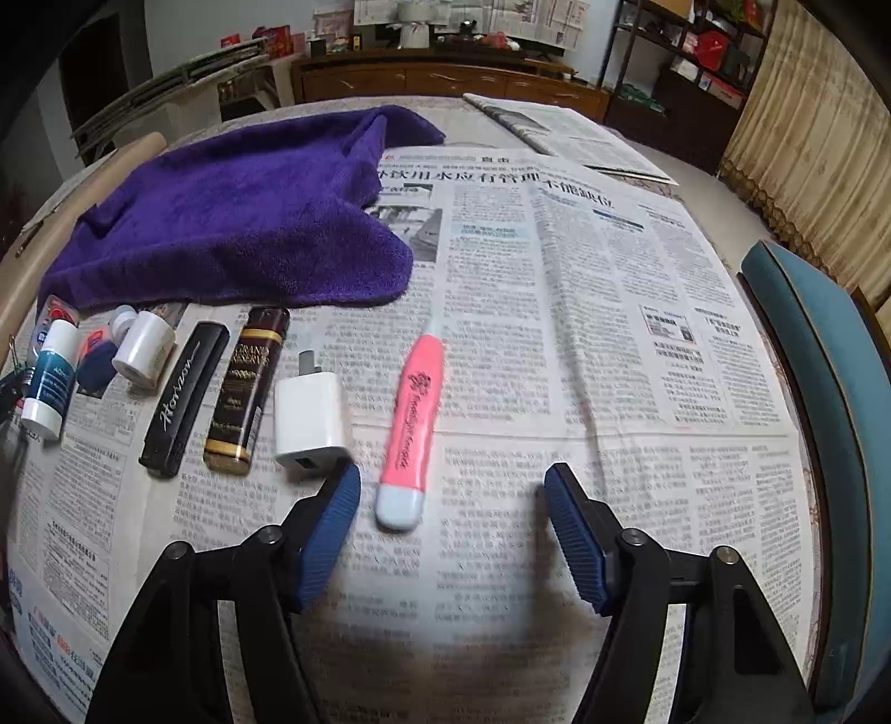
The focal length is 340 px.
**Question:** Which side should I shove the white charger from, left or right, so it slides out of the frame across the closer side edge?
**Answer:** Right.

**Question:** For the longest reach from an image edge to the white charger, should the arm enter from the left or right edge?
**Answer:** Right.

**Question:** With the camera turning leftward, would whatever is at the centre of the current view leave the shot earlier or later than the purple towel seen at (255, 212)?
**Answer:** Earlier.

